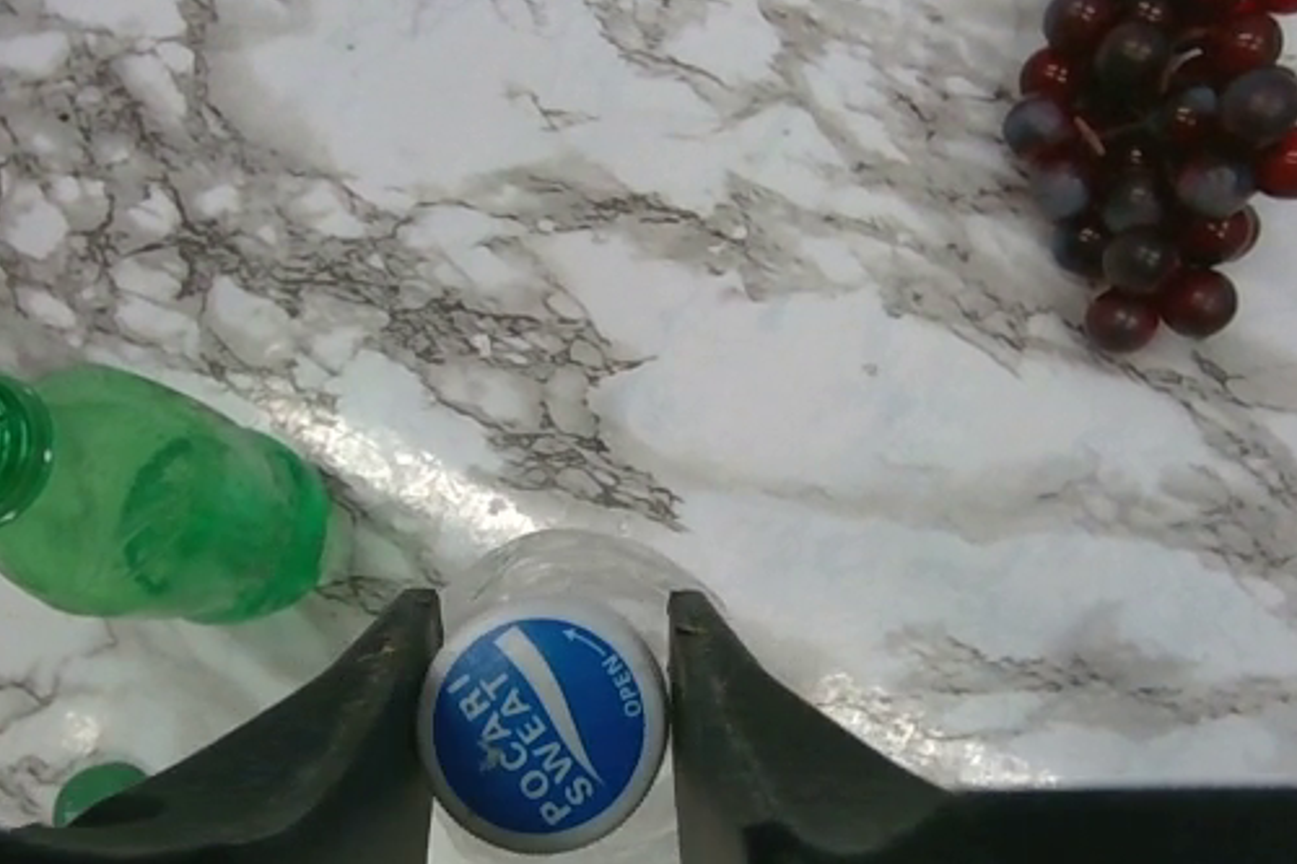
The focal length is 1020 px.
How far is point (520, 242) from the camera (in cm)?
35.2
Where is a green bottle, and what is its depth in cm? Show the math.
Position in the image: (115, 499)
Edge pixels: (85, 612), (99, 366)
Size in the image = sqrt((99 - 85)**2 + (612 - 366)**2) = 246 px
Actual size ~ 5.7 cm
Depth = focal length * actual size / size in the image = 1020 * 5.7 / 246 = 23.6 cm
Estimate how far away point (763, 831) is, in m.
0.064
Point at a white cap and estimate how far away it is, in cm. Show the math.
Position in the image: (543, 709)
Edge pixels: (542, 603), (542, 852)
Size in the image = 852 - 603 = 249 px
Actual size ~ 2.8 cm
Depth = focal length * actual size / size in the image = 1020 * 2.8 / 249 = 11.5 cm
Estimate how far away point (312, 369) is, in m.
0.350
